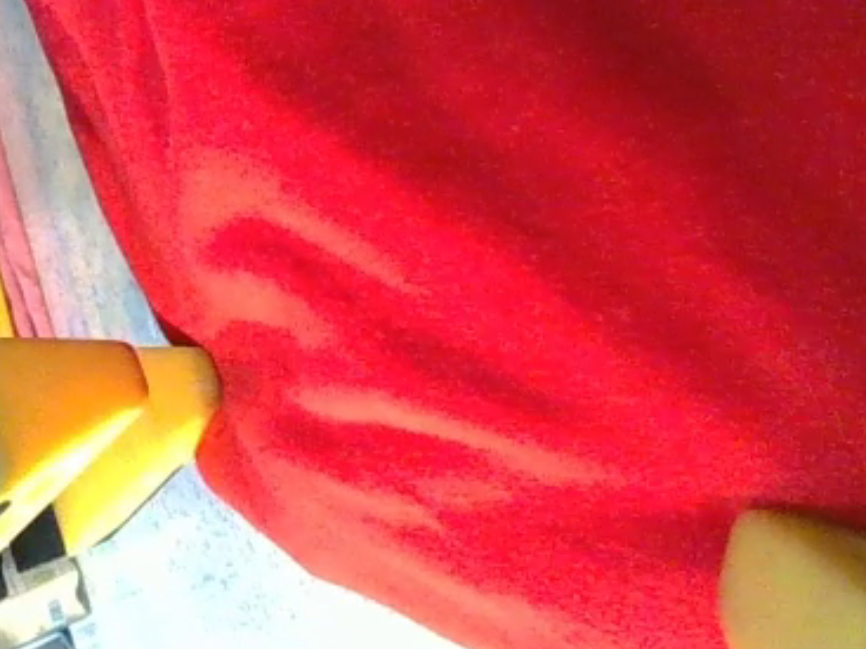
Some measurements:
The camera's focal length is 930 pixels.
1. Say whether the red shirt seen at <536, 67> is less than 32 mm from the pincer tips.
no
